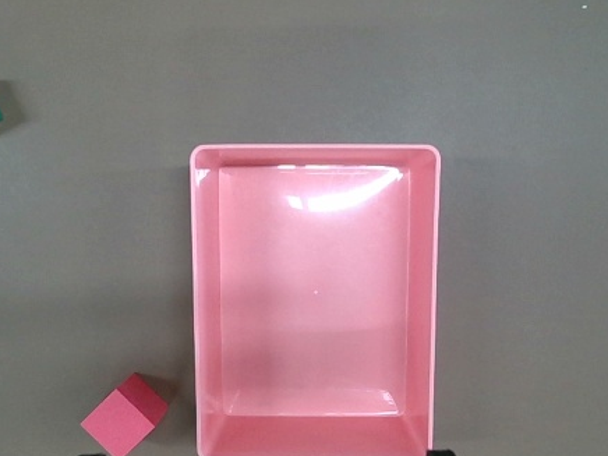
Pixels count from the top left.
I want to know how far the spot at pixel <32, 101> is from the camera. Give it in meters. 0.620 metres
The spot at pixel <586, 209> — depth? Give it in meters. 0.614 metres
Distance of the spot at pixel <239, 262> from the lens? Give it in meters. 0.624 metres
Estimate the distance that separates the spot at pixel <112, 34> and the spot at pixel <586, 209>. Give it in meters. 0.570 metres
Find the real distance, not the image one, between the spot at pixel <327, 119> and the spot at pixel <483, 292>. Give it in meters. 0.267 metres
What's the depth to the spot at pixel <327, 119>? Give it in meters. 0.615 metres
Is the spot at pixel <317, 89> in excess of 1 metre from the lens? no
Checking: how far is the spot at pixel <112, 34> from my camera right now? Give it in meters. 0.614 metres
